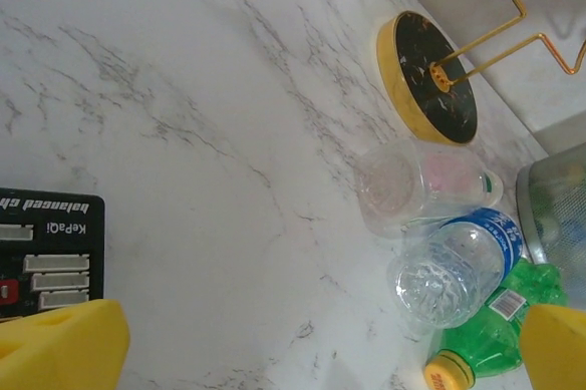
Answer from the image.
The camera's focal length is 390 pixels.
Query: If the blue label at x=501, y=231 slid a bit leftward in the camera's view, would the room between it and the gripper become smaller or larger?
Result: smaller
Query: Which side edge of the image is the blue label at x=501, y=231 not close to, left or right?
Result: left
